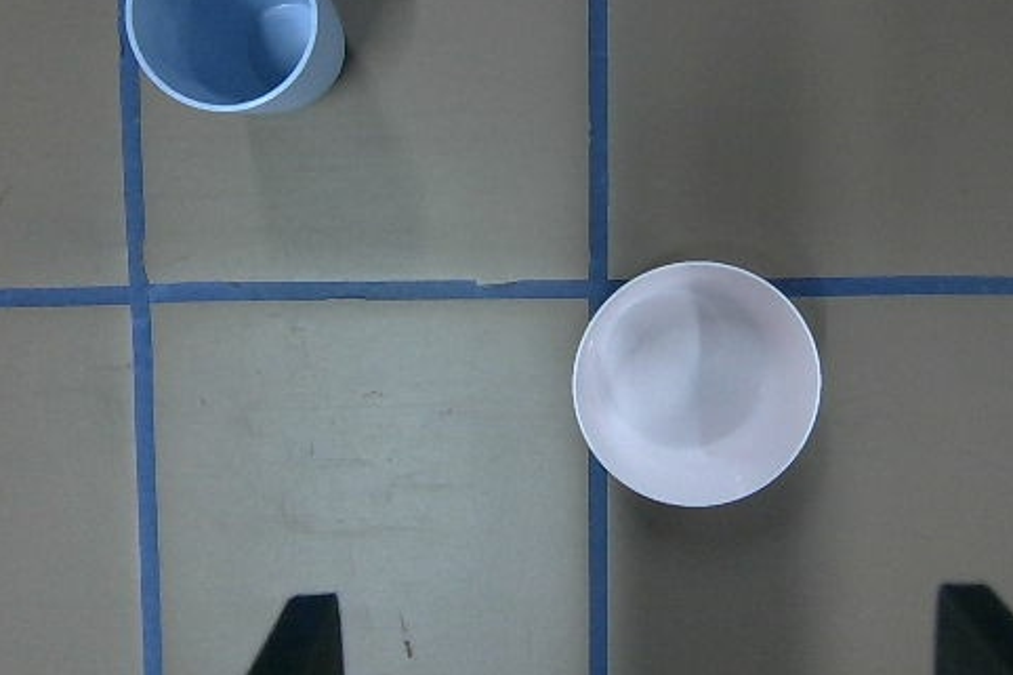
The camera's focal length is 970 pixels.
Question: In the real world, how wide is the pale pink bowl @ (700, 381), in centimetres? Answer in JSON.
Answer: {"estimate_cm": 12.2}

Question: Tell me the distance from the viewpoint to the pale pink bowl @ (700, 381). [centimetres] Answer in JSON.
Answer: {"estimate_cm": 50.8}

